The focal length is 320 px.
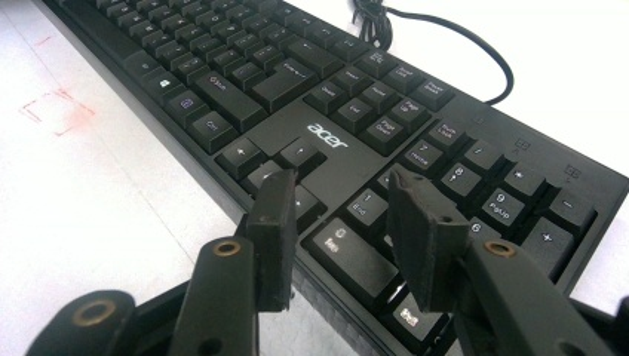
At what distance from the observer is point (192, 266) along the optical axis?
13.7 centimetres

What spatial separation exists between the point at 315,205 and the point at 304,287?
32mm

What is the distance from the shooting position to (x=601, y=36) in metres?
0.244

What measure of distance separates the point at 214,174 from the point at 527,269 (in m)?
0.126

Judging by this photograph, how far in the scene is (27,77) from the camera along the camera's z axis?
21.7 cm

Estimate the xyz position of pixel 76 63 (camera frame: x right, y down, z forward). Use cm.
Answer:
(-16.8, -8.2, 22.6)

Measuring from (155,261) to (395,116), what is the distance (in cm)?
13.0

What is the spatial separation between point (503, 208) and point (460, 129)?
1.70 inches

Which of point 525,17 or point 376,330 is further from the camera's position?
point 525,17

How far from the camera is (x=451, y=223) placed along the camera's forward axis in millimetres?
71

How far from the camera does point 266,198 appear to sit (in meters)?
0.084

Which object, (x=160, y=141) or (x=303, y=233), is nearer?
(x=303, y=233)

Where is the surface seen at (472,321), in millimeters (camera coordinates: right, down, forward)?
(34, 30, 67)

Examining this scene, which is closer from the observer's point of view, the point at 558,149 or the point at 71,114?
the point at 558,149

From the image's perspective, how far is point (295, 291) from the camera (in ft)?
0.429

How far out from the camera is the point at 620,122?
18.9 cm

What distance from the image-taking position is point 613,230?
147mm

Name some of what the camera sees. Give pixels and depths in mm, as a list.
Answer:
- arrow keys (270, 163): 146 mm
